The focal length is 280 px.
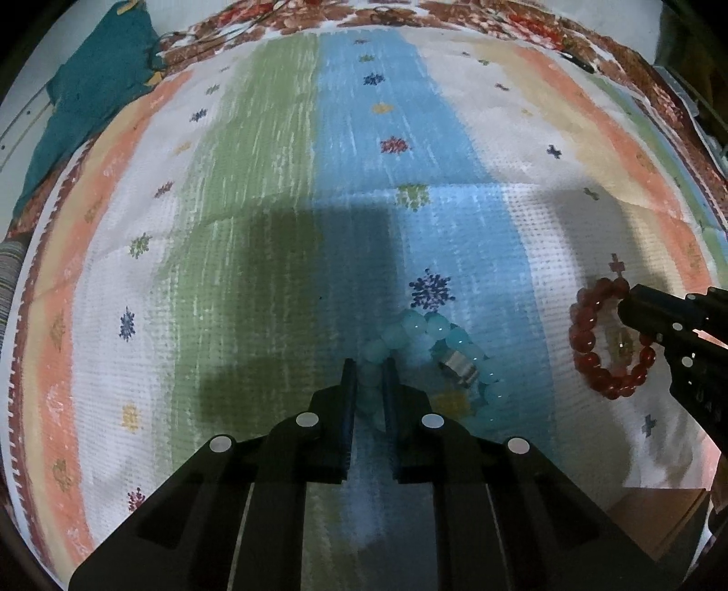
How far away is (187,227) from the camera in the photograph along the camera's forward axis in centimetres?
15.3

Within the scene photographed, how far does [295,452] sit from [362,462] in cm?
6.0

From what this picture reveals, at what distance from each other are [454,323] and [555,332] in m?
0.06

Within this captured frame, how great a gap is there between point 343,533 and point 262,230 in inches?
6.50

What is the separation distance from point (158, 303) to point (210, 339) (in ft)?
0.16

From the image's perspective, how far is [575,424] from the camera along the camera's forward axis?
0.358 ft

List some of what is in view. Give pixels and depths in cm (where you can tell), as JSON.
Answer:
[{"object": "turquoise bead bracelet", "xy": [448, 339]}, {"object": "silver ring", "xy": [457, 366]}, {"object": "teal fabric", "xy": [87, 96]}, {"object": "striped woven cloth", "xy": [273, 182], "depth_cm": 16.5}]

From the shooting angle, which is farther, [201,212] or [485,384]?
[201,212]

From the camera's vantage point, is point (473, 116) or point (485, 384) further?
point (473, 116)

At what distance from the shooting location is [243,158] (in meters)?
0.18

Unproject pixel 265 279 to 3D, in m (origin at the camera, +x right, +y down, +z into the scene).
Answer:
(-0.055, -0.011, 0.140)

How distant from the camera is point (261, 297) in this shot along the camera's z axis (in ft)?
0.45

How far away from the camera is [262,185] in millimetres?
165

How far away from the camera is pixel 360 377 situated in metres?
0.12

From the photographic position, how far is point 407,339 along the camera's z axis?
0.421 feet

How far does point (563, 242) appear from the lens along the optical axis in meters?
0.14

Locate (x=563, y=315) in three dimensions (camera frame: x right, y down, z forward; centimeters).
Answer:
(10.8, 0.9, 12.8)

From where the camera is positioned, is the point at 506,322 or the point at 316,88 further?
the point at 316,88
